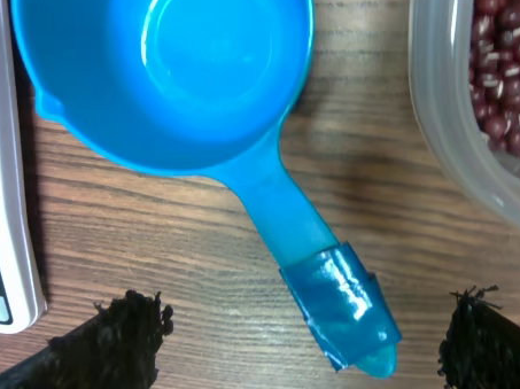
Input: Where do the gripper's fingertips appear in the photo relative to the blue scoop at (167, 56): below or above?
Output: In the photo, the gripper's fingertips are below the blue scoop at (167, 56).
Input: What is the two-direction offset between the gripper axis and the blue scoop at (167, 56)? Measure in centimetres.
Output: The sideways and vertical offset from the gripper's axis to the blue scoop at (167, 56) is 5.6 centimetres to the left and 5.5 centimetres up.
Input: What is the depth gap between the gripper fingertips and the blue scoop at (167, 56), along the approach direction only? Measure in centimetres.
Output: For the fingertips to be even with the blue scoop at (167, 56), the arm must advance 8.1 centimetres.
